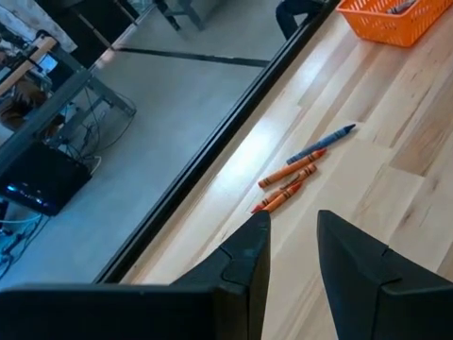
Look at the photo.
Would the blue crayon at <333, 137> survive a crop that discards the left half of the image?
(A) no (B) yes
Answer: (B)
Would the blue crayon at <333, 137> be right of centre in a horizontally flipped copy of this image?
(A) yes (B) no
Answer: (B)
